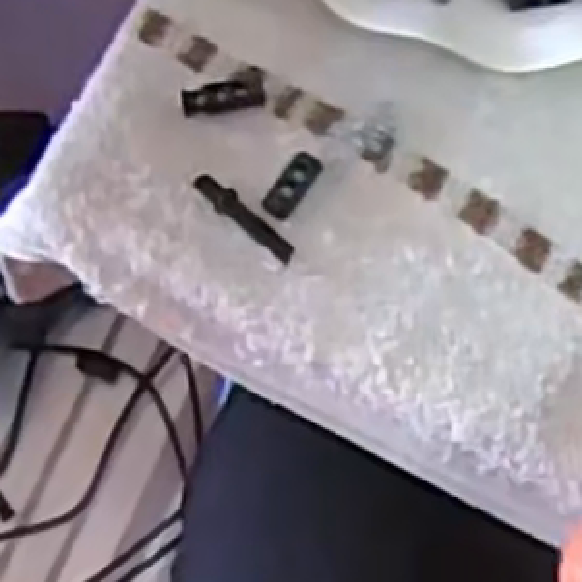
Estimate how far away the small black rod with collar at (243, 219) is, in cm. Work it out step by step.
Endpoints: (198, 176), (289, 262)
Actual size ≈ 3.6 cm
Size in pixels = sqrt((289 - 198)^2 + (262 - 176)^2) = 125 px
Focal length ≈ 1390 px
Depth = focal length * actual size / size in pixels = 1390 * 3.6 / 125 = 40.0 cm
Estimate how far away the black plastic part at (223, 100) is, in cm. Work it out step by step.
Endpoints: (181, 105), (264, 90)
Actual size ≈ 2.5 cm
Size in pixels = sqrt((264 - 181)^2 + (105 - 90)^2) = 84 px
Depth = focal length * actual size / size in pixels = 1390 * 2.5 / 84 = 41.4 cm
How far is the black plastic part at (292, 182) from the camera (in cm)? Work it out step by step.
Endpoints: (314, 155), (270, 216)
Actual size ≈ 2.2 cm
Size in pixels = sqrt((314 - 270)^2 + (216 - 155)^2) = 75 px
Depth = focal length * actual size / size in pixels = 1390 * 2.2 / 75 = 40.8 cm
